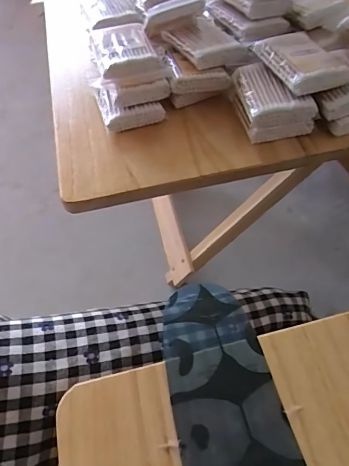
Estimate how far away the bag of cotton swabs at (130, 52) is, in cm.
36.9
